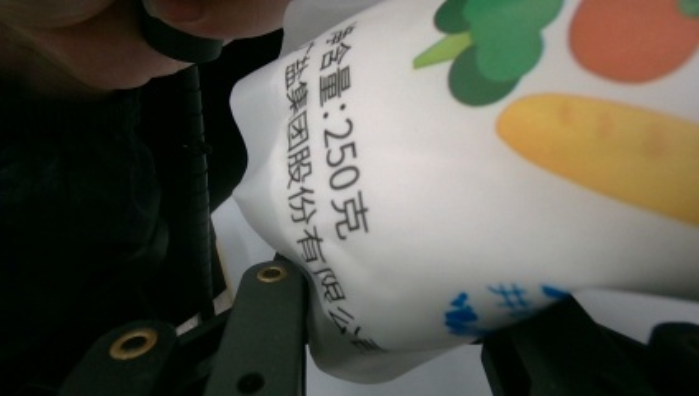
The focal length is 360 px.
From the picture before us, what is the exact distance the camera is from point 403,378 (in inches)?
6.57

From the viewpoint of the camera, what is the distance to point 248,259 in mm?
307

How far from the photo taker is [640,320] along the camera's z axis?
0.131m

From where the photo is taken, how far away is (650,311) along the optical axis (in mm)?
132

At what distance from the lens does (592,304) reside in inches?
5.39

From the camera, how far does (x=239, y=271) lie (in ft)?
0.999

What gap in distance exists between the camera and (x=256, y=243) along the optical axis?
1.024ft
